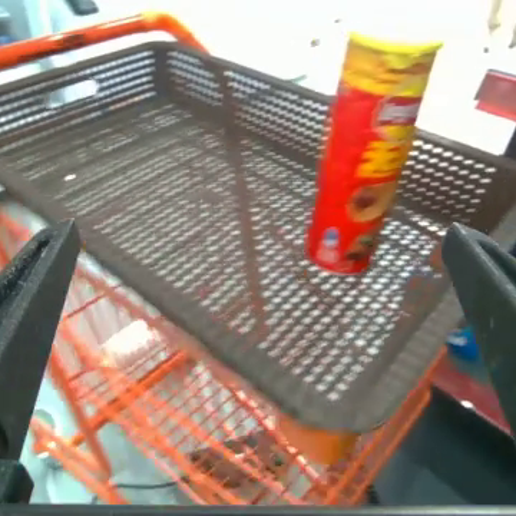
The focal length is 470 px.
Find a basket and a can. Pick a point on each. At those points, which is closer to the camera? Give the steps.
Basket: at (123, 187), depth ≈ 52.7 cm
Can: at (370, 151), depth ≈ 34.3 cm
Depths: 34.3 < 52.7
Closer: can
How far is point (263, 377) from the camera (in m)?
0.268
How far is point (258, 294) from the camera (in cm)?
41.5
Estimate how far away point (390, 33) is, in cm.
29.4
